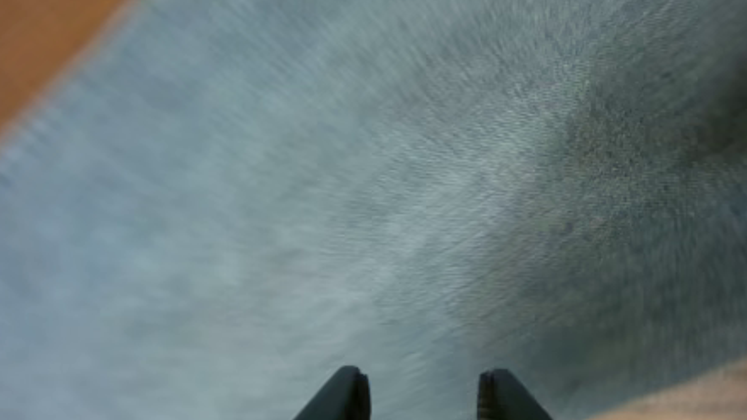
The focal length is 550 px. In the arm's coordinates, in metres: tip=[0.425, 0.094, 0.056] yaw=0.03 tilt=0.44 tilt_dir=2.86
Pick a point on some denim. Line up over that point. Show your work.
Denim: pixel (540, 135)
Going straight down, the gripper lands at: (515, 263)
Offset right in the picture ≈ 0.004 m
Offset up in the picture ≈ 0.036 m
Picture right, in the arm's axes = (cos(yaw), sin(yaw)) = (cos(0.03), sin(0.03)) = (1.000, 0.030)
Picture up, in the arm's axes = (-sin(yaw), cos(yaw)) = (-0.030, 1.000)
Move = offset right * picture right + offset up * picture up = 0.004 * (1.000, 0.030) + 0.036 * (-0.030, 1.000) = (0.003, 0.036) m
Goal = tip + move = (0.425, 0.094) + (0.003, 0.036) = (0.428, 0.130) m
Length of the move = sqrt(0.003^2 + 0.036^2) = 0.036 m
Lined up before the move (within 0.02 m)? 0.036 >= 0.02, so no
